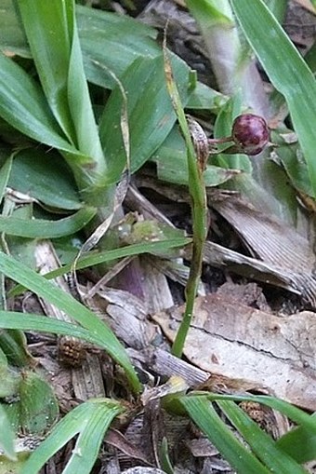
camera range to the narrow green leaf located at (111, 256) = 16.1 centimetres
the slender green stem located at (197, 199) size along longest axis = 3.6 centimetres
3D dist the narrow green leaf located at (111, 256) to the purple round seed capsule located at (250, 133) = 2.4 centimetres
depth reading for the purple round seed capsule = 15.4 centimetres
